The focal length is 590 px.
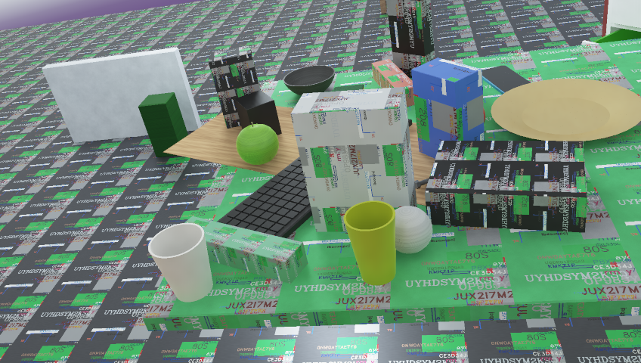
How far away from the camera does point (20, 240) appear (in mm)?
2434

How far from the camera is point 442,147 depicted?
95.4 cm

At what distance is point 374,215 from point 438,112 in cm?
27.5

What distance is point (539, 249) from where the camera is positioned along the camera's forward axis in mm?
795

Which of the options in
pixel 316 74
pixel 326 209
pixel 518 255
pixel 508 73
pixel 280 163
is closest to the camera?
pixel 518 255

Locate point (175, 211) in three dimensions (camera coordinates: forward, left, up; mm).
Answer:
(2422, 595, -123)

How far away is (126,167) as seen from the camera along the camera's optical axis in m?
2.849

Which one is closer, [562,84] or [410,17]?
[562,84]

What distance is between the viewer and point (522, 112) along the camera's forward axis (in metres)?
1.126

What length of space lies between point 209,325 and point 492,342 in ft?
3.280

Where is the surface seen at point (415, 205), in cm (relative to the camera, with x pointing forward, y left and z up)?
(90.8, -14.6, -3.7)

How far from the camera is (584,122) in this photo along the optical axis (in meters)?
1.054

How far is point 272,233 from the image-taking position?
90.4cm

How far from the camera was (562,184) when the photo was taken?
0.810 metres

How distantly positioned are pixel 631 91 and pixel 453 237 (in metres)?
0.513

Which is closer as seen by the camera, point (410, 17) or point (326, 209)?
point (326, 209)

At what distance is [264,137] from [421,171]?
0.296m

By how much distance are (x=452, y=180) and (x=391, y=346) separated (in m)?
0.877

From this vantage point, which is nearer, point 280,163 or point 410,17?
point 280,163

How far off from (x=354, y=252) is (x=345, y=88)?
0.610 m

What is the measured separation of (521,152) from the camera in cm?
89.9

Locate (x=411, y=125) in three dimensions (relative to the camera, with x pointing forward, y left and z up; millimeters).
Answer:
(1164, -180, 110)

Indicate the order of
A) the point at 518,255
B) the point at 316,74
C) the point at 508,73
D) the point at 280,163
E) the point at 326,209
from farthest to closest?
the point at 316,74, the point at 508,73, the point at 280,163, the point at 326,209, the point at 518,255
